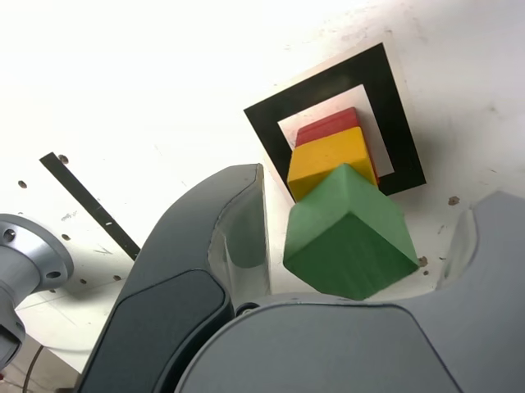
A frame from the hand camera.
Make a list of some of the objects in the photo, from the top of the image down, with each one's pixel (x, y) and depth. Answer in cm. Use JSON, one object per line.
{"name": "red cube", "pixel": [344, 119], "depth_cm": 19.9}
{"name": "yellow cube", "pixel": [312, 161], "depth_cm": 16.5}

